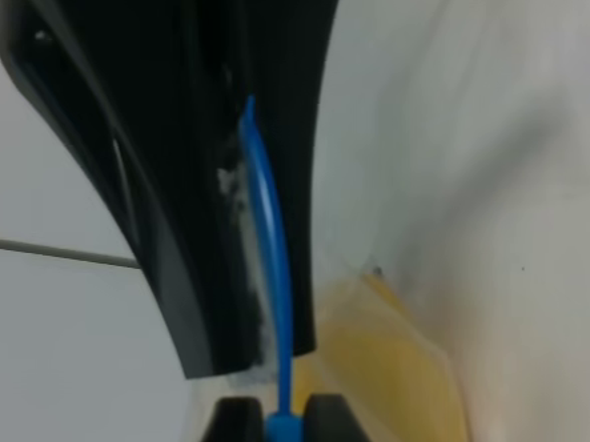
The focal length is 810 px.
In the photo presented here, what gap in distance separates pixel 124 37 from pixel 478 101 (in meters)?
0.232

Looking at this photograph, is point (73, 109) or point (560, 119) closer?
point (73, 109)

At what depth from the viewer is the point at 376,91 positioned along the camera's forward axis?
16.83 inches

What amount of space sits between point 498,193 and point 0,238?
0.992ft

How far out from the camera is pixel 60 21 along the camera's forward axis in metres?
0.113

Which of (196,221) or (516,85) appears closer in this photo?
(196,221)

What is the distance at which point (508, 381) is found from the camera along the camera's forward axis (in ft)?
0.870

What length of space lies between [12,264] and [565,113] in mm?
324

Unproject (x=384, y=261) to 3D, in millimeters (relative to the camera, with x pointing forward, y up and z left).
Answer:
(373, -19, -41)

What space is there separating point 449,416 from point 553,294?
54 millimetres

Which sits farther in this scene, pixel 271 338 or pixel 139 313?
pixel 139 313

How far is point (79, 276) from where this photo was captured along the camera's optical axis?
0.477m

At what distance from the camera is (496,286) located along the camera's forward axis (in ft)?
0.933

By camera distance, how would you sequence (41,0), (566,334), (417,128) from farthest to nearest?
(417,128) > (566,334) > (41,0)

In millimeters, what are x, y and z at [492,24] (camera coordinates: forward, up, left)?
(330, 78, -78)

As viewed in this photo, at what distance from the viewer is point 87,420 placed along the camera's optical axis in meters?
0.461

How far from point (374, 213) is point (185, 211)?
27.7 cm

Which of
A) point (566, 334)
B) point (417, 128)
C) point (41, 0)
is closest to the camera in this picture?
point (41, 0)

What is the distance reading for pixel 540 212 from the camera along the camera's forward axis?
0.270 m

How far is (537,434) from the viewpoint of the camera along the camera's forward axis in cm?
24.6

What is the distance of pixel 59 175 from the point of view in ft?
1.604

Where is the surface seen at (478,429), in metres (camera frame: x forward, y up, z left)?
(0.274, -0.070, -0.062)

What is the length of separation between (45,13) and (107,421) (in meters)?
0.385
